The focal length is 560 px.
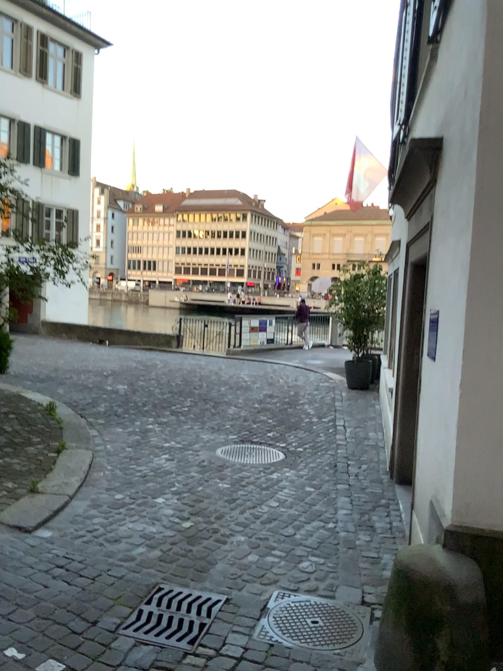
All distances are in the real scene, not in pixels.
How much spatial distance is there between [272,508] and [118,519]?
3.78ft

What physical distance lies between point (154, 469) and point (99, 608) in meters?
2.13

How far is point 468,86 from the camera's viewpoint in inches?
94.7

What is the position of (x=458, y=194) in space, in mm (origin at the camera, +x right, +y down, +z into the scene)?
(936, -603, 2506)

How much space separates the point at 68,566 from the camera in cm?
304

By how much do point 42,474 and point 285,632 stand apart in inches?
98.3

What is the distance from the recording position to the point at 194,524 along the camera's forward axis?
3.79 metres

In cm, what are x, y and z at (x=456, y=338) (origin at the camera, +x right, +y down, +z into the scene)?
(91, 4, 246)

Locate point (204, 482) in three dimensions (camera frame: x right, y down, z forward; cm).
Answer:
(-38, 128, 462)

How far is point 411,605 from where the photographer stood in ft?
7.40

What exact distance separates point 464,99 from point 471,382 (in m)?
1.25

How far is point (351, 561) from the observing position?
343 cm

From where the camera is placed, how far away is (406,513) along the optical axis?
164 inches

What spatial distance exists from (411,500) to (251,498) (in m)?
1.31

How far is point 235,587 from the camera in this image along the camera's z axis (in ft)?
9.98

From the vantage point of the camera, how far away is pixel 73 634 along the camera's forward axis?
2.45 metres

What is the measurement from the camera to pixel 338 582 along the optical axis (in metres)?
3.16
